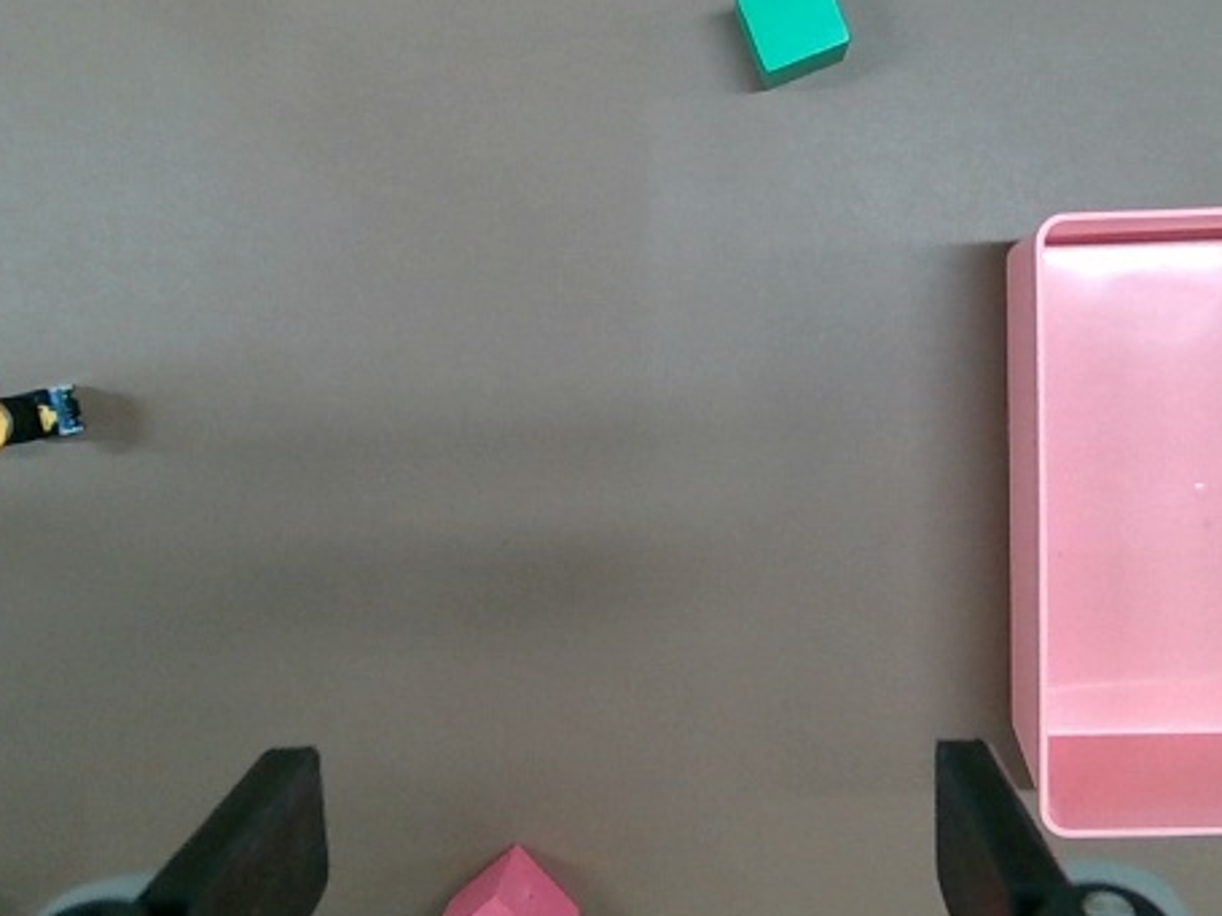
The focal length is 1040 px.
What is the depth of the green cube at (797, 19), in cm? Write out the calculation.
Physical span ≈ 5.0 cm
Edges: (748, 39), (836, 5)
Span in the image = sqrt((836 - 748)^2 + (39 - 5)^2) = 94 px
Distance from the camera = focal length * physical span / span in the image = 1040 * 5.0 / 94 = 55.3 cm
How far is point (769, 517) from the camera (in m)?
0.633
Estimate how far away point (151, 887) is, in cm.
11.4
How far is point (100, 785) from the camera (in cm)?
67.4
